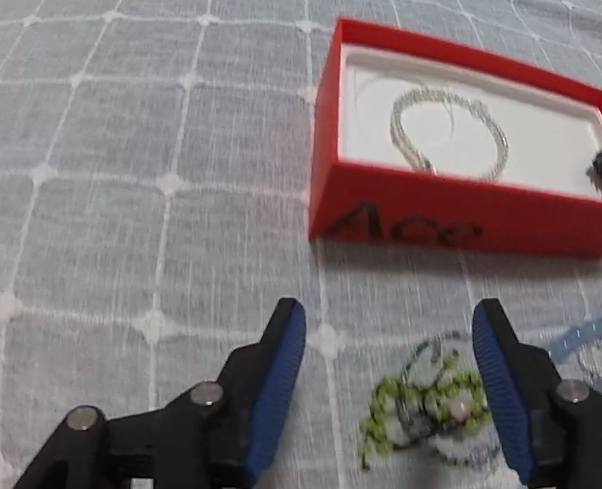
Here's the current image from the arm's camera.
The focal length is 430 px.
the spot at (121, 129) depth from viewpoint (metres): 0.213
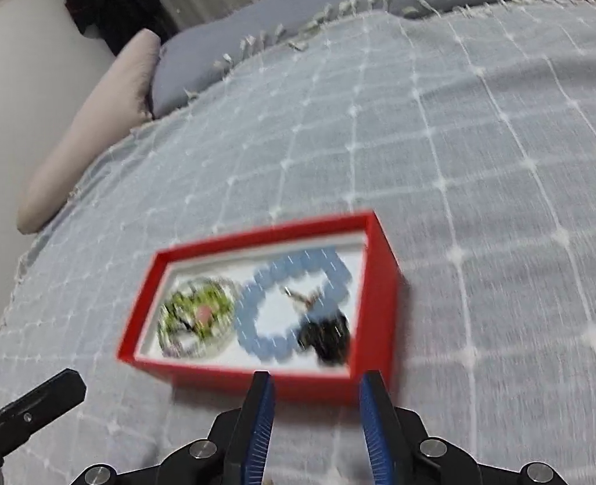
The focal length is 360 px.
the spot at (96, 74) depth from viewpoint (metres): 1.786
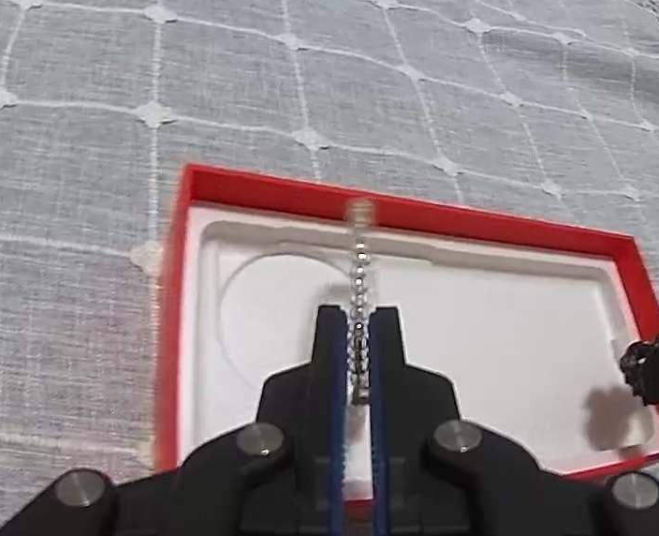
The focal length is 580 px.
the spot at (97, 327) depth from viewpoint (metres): 0.181
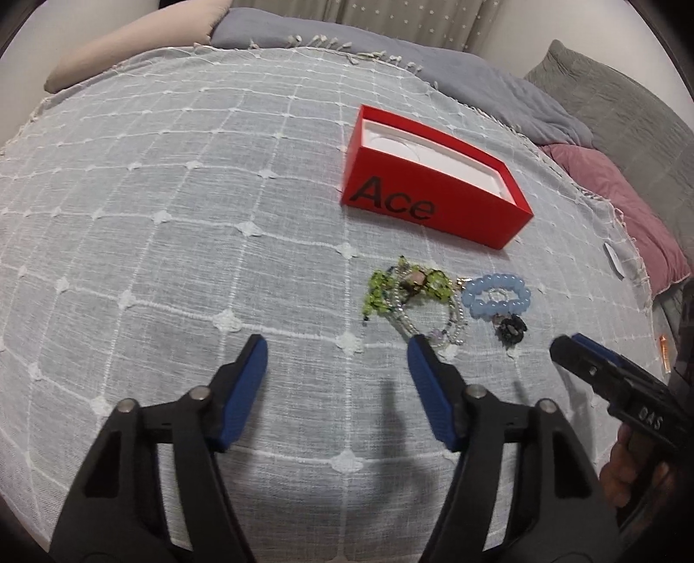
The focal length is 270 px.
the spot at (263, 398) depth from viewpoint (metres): 0.126
